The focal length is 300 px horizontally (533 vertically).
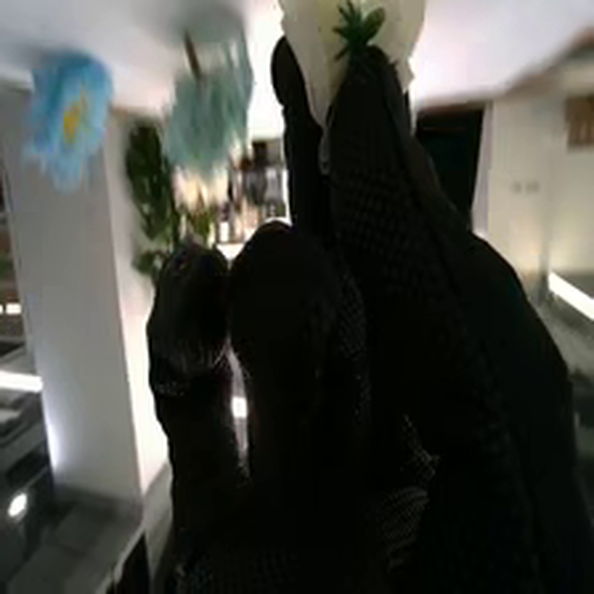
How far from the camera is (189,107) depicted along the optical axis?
12.1 cm

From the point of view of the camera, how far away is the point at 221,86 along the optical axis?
0.402 ft

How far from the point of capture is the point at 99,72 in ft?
0.474

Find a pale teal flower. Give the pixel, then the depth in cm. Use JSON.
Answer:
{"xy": [210, 112], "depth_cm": 12.2}

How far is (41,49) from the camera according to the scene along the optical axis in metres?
0.131

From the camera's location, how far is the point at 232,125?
0.126 meters

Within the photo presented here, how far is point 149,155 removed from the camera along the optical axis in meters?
2.227

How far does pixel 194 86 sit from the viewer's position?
0.398 ft

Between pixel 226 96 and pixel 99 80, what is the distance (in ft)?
0.240

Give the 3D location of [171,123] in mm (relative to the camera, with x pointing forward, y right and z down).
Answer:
(122, -53, -39)

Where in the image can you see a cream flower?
[319,41]

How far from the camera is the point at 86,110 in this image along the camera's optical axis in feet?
0.477

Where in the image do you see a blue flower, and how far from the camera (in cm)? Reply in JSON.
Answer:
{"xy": [72, 120], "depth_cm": 14.1}

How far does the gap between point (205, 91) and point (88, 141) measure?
0.077m

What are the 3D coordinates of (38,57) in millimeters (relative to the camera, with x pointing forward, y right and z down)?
(135, -119, -61)
